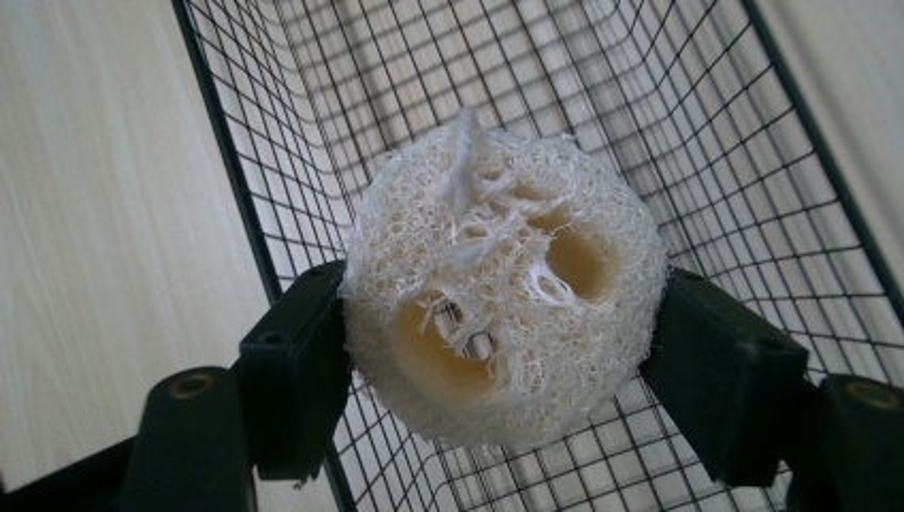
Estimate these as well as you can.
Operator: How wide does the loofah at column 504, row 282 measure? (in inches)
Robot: 2.0 in.
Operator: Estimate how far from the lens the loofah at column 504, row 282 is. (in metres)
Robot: 0.071 m.
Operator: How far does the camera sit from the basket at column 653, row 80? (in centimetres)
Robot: 19.3 cm.
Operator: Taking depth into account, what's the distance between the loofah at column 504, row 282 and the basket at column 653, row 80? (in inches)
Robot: 6.4 in.
